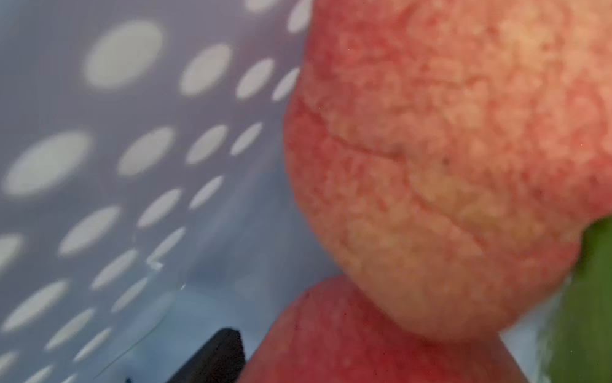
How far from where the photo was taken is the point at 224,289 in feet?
0.41

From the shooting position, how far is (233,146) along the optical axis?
0.09 m

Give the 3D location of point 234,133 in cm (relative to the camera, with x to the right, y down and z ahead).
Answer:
(-1.3, -1.1, 8.8)

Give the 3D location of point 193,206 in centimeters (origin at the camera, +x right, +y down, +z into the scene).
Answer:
(-2.3, 0.2, 10.0)

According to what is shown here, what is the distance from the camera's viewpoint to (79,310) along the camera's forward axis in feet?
0.32

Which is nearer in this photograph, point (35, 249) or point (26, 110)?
point (26, 110)

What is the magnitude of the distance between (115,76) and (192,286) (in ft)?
0.27

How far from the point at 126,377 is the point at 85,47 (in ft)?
0.37

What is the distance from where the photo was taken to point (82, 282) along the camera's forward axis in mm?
89

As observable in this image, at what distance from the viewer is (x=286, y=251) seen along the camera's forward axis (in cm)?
11.7

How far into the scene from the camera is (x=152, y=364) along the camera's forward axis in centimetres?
13.6

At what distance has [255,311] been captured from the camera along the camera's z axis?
0.12m

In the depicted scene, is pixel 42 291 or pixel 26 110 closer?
pixel 26 110

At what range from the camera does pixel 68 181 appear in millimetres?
63

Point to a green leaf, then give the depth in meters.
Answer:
[588, 335], 0.060 meters

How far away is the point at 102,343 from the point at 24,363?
0.95 inches

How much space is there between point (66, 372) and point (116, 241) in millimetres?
52
